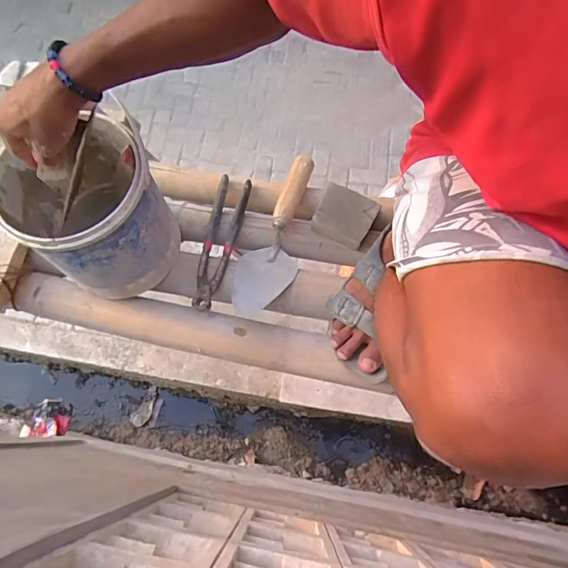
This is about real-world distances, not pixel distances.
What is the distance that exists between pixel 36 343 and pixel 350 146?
1724mm

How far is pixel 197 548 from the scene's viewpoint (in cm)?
73.0

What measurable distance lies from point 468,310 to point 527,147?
96mm

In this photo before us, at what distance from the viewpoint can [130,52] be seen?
0.394 m

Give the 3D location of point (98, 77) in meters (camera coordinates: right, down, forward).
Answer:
(-0.167, -0.185, 0.402)

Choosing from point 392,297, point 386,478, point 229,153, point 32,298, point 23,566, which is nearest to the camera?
point 392,297

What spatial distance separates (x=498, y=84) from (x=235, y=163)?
2091 mm

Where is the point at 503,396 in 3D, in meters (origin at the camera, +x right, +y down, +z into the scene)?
(0.116, 0.059, 0.239)

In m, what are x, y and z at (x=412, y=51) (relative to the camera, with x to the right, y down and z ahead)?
(0.072, -0.132, 0.258)

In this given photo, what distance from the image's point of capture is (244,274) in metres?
0.638

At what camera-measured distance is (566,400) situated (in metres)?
0.232

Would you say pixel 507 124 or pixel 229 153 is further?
pixel 229 153

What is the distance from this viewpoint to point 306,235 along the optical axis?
2.181 feet

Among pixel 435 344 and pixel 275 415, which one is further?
pixel 275 415

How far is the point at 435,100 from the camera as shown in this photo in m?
0.279

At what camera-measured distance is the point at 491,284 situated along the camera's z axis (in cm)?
27.4

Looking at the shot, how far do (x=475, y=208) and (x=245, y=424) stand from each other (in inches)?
78.86

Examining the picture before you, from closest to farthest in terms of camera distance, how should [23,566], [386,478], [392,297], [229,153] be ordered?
[392,297], [23,566], [386,478], [229,153]

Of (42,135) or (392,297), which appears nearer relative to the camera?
(392,297)

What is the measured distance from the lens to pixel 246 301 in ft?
1.999

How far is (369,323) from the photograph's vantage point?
58.4 centimetres

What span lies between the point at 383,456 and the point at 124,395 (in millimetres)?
1285

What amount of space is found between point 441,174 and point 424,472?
197.6 cm
